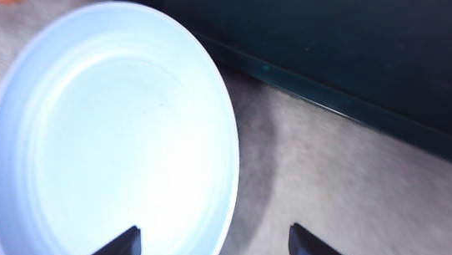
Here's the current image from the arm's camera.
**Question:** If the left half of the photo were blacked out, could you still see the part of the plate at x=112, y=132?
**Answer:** no

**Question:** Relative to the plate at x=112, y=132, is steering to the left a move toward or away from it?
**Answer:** toward

